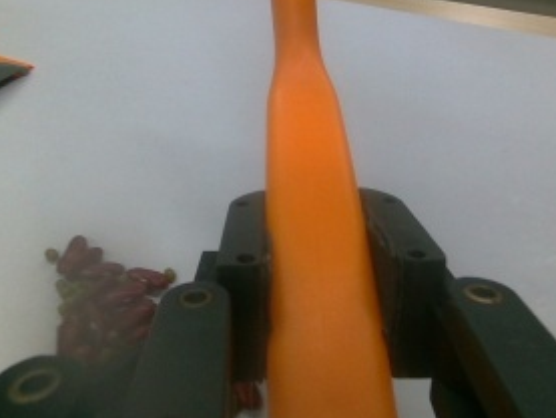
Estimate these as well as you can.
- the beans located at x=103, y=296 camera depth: 15 centimetres
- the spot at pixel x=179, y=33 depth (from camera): 31 centimetres
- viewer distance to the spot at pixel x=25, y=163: 21 centimetres
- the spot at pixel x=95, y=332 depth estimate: 14 centimetres
